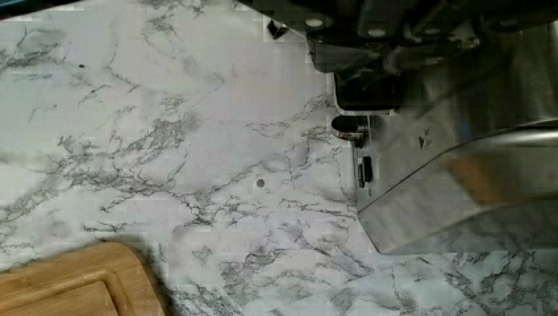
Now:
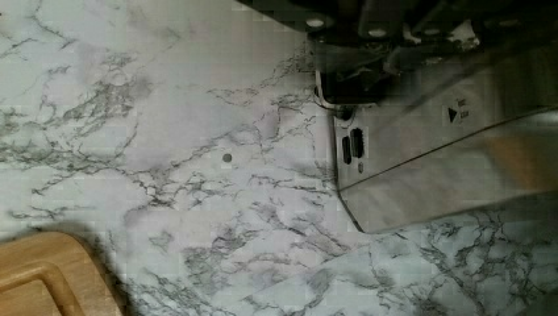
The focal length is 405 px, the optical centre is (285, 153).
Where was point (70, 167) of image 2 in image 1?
[131, 190]
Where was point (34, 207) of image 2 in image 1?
[102, 222]
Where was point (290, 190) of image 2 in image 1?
[316, 213]
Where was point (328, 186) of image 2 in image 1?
[352, 210]
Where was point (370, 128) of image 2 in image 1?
[376, 154]
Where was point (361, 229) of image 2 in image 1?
[378, 250]
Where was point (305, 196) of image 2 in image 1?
[331, 219]
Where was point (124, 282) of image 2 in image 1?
[169, 289]
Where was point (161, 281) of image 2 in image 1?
[200, 289]
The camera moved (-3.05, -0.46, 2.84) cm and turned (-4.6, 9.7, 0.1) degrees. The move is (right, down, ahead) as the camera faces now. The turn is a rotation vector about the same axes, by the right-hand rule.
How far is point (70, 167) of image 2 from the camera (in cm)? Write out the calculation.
Match in image 1: (131, 190)
Lens distortion: small
With the camera's turn undone = (131, 190) rotated by (4.6, -9.7, -0.1) degrees = (47, 159)
Shift in x = 47 - 70 = -23 px
Pixels from centre = 47 - 285 = -238 px
Depth = (focal length · move right - pixels from centre · move ahead) / shift = (405 · (-3.05) - (-238) · 2.84) / (-23) = (-1235.25 - (-675.92)) / (-23) = -559.33 / (-23) = 24.3 cm
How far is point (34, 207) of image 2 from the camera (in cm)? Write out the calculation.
Match in image 1: (102, 222)
Lens distortion: small
With the camera's turn undone = (102, 222) rotated by (4.6, -9.7, -0.1) degrees = (14, 194)
Shift in x = 14 - 34 = -20 px
Pixels from centre = 14 - 285 = -271 px
Depth = (focal length · move right - pixels from centre · move ahead) / shift = (405 · (-3.05) - (-271) · 2.84) / (-20) = (-1235.25 - (-769.64)) / (-20) = -465.61 / (-20) = 23.3 cm
